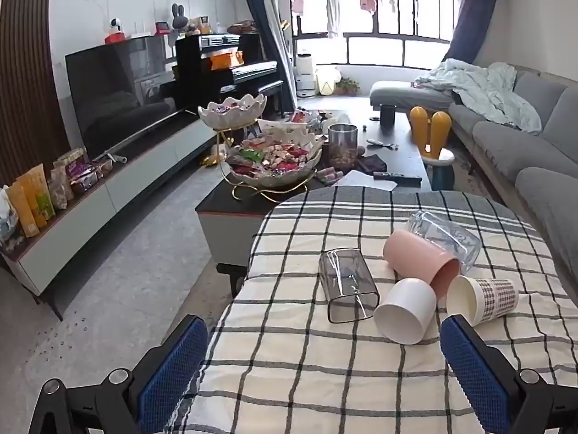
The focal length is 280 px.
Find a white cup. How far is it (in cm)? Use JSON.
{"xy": [405, 309], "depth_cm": 30.0}
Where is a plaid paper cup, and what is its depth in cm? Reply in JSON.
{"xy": [483, 295], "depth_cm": 30.6}
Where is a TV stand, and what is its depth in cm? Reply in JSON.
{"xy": [112, 192], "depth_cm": 119.2}
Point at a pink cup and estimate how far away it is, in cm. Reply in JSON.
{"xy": [421, 258], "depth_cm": 36.9}
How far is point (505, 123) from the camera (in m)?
1.498
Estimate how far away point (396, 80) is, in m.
4.041
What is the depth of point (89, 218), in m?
1.053
